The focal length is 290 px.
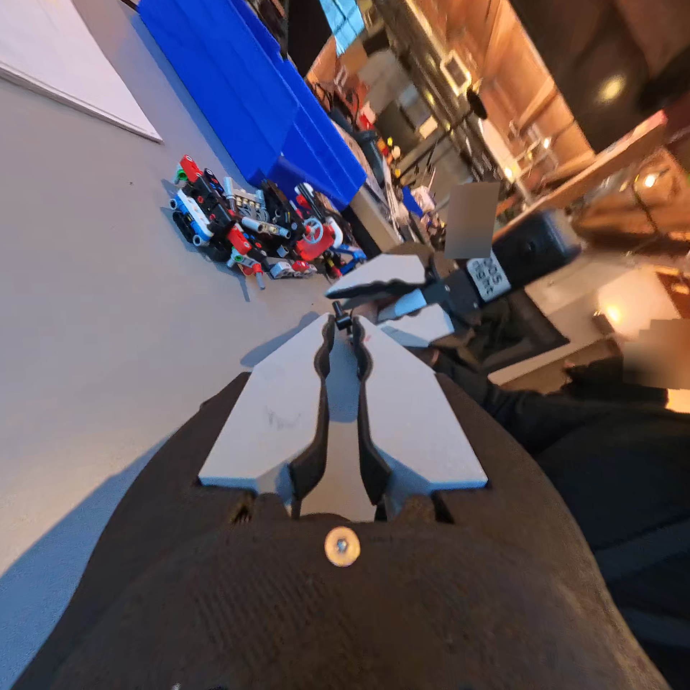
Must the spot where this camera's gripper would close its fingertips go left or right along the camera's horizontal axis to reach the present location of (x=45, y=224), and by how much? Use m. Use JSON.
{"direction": "left", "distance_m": 0.145}

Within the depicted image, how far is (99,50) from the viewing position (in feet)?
0.82

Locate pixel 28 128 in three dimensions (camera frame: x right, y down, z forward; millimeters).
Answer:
(-176, -120, 161)

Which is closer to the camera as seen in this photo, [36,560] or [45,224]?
[36,560]

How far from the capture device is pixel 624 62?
8.786ft

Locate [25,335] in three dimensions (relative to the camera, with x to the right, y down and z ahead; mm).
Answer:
(-124, -4, 112)

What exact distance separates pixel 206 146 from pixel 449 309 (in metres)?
0.31

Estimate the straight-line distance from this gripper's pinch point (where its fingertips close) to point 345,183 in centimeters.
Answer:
42.8

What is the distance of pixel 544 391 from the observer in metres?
4.37

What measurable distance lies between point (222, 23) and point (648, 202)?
17.380ft

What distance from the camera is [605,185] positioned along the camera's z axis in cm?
374.0

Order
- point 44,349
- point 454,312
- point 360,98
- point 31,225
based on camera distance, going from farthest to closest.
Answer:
1. point 360,98
2. point 454,312
3. point 31,225
4. point 44,349

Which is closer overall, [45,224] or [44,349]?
[44,349]

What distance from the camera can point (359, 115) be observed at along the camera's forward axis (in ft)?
14.24

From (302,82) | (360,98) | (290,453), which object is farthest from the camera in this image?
(360,98)

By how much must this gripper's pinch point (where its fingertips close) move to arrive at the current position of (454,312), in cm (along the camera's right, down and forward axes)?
(8.7, -1.1, 7.9)

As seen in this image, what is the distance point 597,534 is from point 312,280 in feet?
1.18

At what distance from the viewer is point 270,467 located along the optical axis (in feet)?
0.22

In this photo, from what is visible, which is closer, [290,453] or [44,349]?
[290,453]

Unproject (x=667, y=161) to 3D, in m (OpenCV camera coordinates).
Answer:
(3.394, -1.937, 3.050)

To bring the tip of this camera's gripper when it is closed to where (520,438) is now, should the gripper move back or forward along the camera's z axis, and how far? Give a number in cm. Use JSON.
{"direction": "forward", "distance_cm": 23.7}

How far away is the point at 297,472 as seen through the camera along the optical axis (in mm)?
69

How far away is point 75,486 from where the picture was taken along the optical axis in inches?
3.99

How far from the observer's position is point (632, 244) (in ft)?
13.95

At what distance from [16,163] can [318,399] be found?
0.653ft

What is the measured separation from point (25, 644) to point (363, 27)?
701.9cm

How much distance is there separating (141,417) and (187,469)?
0.08m
